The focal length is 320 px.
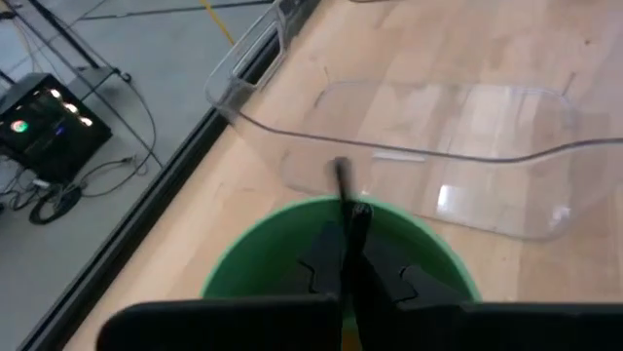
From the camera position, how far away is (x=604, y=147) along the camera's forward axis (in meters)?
0.23

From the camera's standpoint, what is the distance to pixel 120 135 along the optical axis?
207.4cm

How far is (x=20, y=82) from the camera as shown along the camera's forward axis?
182.6 centimetres

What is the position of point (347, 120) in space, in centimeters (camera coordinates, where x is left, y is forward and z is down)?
(-3.3, 31.8, -5.9)

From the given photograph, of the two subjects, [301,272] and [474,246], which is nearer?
[301,272]

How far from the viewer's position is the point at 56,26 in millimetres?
2379

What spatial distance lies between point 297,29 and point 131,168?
5.675ft

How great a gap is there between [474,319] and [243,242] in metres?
0.09

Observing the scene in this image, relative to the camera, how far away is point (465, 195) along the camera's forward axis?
23.5 centimetres

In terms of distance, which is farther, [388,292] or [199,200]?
[199,200]

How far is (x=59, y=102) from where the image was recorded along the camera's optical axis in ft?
6.08

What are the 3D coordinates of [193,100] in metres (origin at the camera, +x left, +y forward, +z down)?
(0.793, 2.059, -0.509)

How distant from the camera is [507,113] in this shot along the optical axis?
0.27 meters

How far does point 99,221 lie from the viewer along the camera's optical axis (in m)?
1.63

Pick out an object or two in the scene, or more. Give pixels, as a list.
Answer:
- thin dark-handled brush [343,190]

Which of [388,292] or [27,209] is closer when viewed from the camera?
[388,292]

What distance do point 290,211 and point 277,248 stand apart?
0.71 inches

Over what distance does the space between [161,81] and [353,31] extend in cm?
235.2
